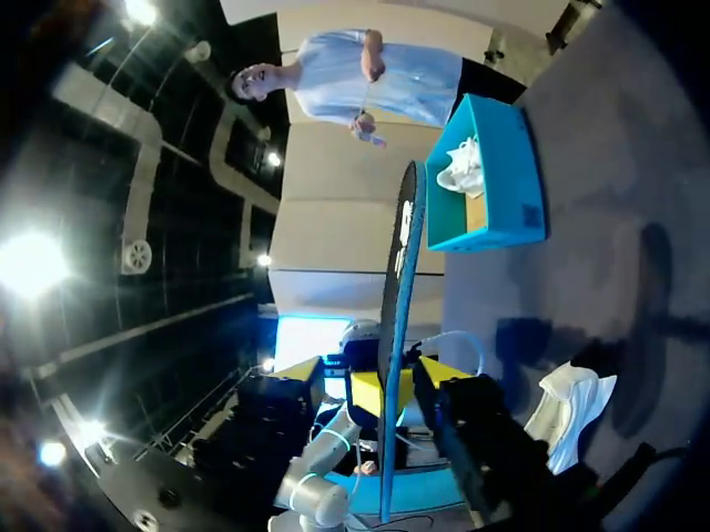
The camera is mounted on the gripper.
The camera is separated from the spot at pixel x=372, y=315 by 206 cm.
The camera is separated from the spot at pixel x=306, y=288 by 192 cm.
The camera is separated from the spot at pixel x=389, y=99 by 77 cm.
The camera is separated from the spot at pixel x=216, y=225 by 337 cm.
